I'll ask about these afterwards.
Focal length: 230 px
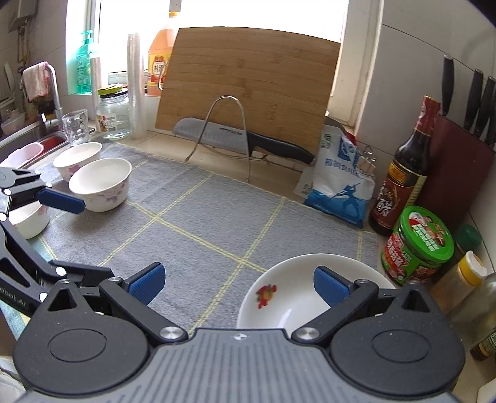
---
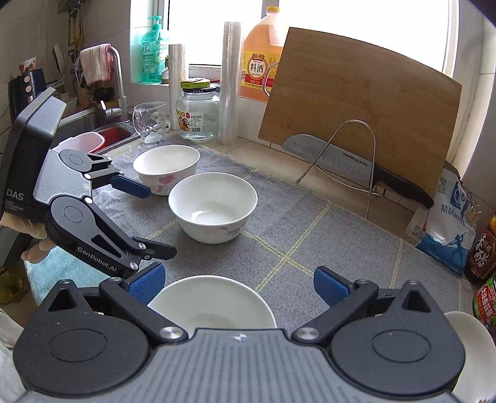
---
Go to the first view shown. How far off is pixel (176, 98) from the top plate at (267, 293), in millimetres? ~435 mm
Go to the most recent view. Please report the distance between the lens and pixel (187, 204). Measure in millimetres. ~317 mm
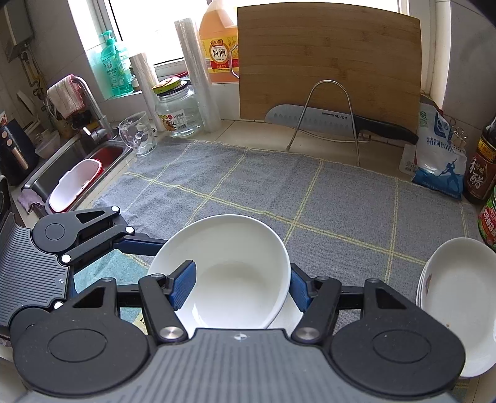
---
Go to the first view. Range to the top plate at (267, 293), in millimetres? ~219 mm
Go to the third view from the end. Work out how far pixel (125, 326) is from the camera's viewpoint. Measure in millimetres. ~52 mm
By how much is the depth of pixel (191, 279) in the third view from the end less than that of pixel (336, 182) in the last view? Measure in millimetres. 109 mm
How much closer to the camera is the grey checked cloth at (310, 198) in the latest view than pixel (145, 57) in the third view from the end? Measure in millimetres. 149 mm
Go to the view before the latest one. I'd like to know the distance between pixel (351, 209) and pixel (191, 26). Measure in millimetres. ~824 mm
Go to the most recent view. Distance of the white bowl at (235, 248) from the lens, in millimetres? ~165 mm
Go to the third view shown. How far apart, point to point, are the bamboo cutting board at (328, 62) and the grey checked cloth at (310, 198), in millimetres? ~253 mm
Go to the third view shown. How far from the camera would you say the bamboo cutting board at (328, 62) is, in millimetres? ~330 mm
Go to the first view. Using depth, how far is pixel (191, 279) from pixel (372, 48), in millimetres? ~564 mm
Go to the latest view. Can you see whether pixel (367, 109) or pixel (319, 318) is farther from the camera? pixel (367, 109)
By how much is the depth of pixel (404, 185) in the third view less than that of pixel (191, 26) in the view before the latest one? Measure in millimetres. 307 mm
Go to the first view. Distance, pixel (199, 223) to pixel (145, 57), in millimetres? ~528 mm
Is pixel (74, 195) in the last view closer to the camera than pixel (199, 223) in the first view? nope
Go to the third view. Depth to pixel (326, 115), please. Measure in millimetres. ~374 mm
